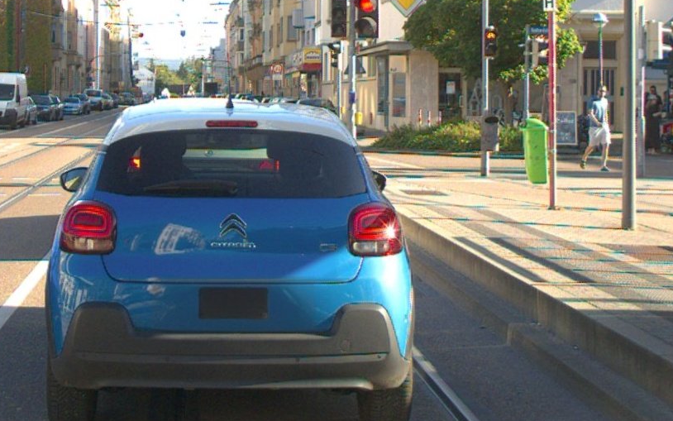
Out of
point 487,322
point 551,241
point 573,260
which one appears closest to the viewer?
point 487,322

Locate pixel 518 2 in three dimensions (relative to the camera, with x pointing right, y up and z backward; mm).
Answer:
(5225, 5710, -38551)

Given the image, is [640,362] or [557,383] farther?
[557,383]

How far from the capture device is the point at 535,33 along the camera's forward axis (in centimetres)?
3875

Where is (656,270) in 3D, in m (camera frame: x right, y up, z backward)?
(2.25, -0.40, -9.73)

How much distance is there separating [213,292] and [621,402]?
210 cm

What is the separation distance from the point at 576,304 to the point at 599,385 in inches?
45.1

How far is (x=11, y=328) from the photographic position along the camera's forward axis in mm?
8652

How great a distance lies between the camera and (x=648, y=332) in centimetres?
706

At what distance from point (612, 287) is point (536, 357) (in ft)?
3.21

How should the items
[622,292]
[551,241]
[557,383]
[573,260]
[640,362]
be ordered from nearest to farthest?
[640,362]
[557,383]
[622,292]
[573,260]
[551,241]

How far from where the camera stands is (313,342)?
18.9 feet

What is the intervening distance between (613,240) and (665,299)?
3.85 m

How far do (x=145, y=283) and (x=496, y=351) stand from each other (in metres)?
3.14

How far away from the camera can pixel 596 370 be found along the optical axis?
7.12m

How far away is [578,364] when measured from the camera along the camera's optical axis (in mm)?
7292

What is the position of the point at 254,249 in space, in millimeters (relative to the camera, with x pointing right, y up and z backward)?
(-356, -158, -5771)

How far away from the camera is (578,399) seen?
7022 mm

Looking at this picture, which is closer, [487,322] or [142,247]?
[142,247]

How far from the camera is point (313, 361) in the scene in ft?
18.9

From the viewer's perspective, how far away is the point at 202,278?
5760 millimetres

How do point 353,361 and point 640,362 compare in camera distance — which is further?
point 640,362

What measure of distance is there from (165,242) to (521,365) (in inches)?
112
